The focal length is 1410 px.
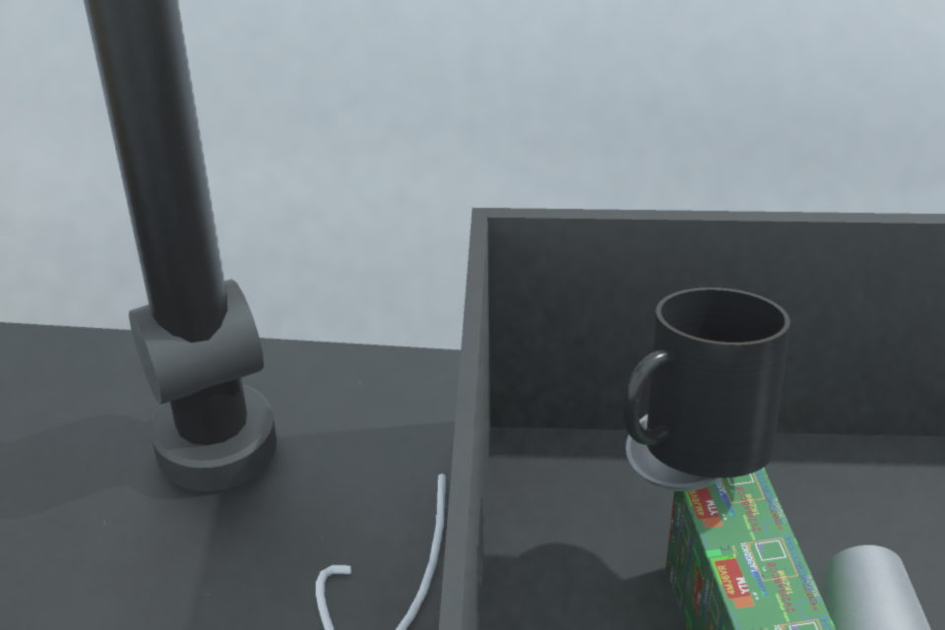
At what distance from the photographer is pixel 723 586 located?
0.916 metres

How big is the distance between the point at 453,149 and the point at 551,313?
1.311 feet

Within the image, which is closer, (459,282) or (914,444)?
(914,444)

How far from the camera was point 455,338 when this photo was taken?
1.611 metres

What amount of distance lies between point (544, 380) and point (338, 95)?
0.436 meters

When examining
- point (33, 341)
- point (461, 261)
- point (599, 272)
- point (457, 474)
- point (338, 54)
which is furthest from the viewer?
point (461, 261)

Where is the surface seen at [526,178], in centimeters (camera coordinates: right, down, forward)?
(5.5, -14.1, 145.6)

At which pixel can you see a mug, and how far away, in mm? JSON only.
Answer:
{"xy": [712, 382], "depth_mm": 894}

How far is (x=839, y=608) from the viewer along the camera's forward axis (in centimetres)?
95.3

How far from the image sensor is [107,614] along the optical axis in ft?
3.402

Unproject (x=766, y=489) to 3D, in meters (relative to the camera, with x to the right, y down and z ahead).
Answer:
(0.204, 0.121, 0.979)

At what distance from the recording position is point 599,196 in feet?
4.791

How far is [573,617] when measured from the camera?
3.360ft

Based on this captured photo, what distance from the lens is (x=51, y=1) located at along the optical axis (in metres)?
1.380

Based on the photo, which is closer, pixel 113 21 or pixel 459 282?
pixel 113 21

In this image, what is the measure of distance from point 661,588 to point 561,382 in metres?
0.187

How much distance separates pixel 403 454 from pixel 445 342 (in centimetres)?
47.0

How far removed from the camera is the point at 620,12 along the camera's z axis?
1.321 meters
